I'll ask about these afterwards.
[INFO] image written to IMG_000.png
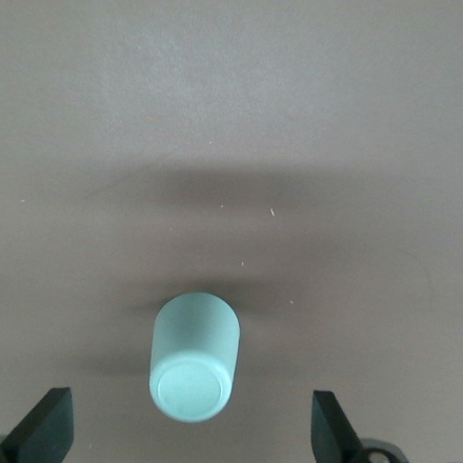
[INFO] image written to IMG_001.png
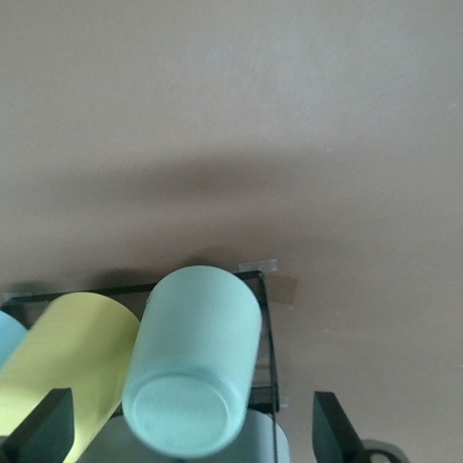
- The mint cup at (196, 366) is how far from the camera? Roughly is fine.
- 185 mm.
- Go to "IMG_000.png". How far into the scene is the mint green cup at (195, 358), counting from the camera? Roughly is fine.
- 267 mm.
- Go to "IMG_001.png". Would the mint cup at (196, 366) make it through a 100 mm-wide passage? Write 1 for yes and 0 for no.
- 1
